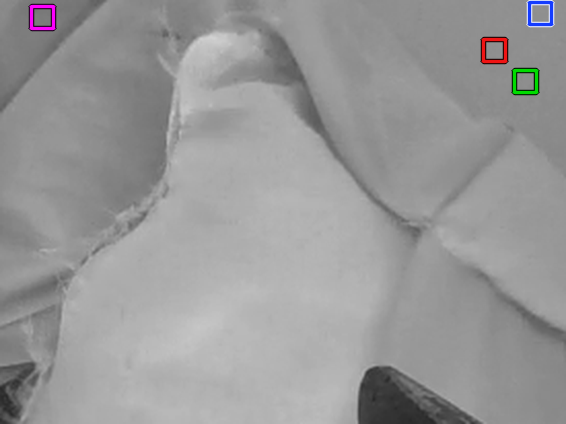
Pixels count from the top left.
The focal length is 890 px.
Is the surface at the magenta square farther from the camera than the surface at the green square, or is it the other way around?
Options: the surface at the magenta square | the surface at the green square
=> the surface at the green square
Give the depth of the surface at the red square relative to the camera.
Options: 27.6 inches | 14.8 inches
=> 14.8 inches
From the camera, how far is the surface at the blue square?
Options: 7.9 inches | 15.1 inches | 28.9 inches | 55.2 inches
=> 15.1 inches
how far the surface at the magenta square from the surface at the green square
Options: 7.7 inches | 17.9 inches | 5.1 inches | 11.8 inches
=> 7.7 inches
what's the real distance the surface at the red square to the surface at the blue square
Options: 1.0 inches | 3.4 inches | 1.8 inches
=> 1.0 inches
